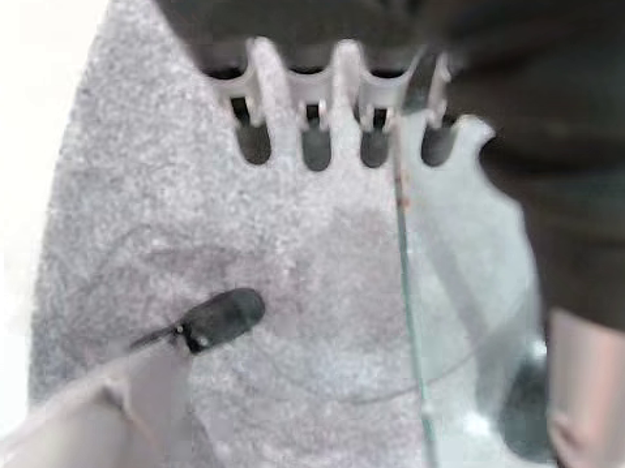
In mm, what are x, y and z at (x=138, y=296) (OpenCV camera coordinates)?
(-242, 89, 592)

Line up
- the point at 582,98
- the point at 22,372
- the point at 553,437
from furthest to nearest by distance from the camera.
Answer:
the point at 22,372, the point at 553,437, the point at 582,98

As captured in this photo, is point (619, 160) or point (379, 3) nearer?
point (619, 160)

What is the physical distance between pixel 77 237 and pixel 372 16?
60.5 centimetres

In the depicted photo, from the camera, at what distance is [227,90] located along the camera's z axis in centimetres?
13.4

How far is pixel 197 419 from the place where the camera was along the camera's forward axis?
23.08 inches

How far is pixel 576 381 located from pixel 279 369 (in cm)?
60.0

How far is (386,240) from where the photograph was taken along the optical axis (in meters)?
0.686

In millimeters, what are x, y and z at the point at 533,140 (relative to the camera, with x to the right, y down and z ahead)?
(29, -12, 52)

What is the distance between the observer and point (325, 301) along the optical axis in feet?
2.133

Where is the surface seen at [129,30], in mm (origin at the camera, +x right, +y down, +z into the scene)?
(-261, -292, 631)

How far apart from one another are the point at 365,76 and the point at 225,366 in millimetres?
556

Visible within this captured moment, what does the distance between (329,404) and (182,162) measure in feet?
1.422

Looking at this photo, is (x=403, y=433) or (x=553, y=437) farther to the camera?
(x=403, y=433)

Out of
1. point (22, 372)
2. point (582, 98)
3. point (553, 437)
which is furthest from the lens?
point (22, 372)

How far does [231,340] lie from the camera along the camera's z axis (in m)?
0.596

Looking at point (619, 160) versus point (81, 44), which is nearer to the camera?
point (619, 160)

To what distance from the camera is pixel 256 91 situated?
143 millimetres

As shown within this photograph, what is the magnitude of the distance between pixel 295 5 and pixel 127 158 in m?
0.592

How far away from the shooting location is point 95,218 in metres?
0.593

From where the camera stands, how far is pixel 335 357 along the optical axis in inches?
25.35

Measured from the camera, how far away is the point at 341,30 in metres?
0.086

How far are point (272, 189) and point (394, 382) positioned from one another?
0.376m
